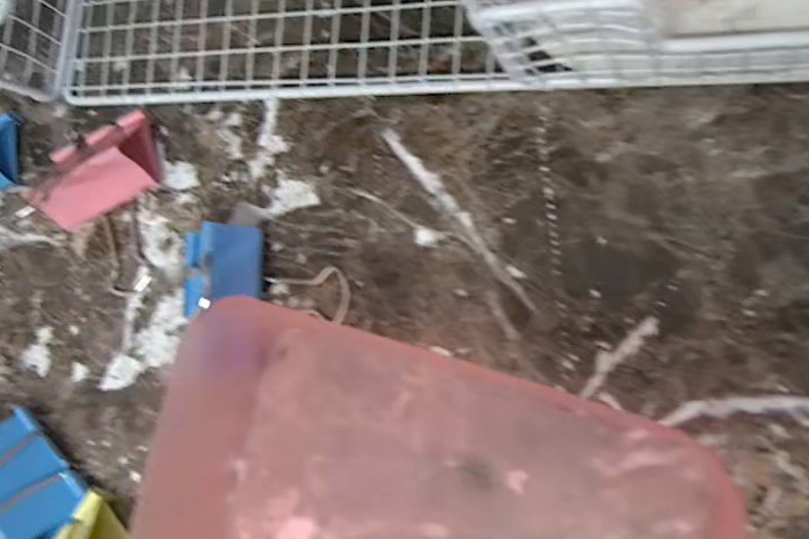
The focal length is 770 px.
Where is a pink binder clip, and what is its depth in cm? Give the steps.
Location: (106, 173)
Edges: (34, 206), (154, 144)
Apparent span = √((154 - 34)² + (206 - 144)²) = 135 px
Physical span ≈ 5.5 cm
Depth = focal length · physical span / apparent span = 770 · 5.5 / 135 = 31.4 cm
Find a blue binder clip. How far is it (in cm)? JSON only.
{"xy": [23, 487], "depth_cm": 30.4}
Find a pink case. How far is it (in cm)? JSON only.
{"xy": [349, 458], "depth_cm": 27.5}
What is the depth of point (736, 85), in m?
0.253
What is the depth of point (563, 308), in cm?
25.9
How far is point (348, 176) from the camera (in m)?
0.297
